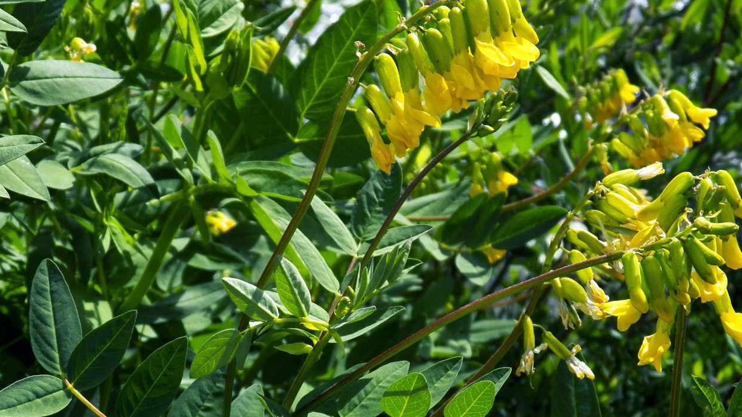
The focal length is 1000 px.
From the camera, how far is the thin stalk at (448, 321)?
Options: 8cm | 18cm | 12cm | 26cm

18cm

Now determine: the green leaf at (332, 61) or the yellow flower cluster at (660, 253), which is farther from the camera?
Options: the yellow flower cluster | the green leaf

the green leaf

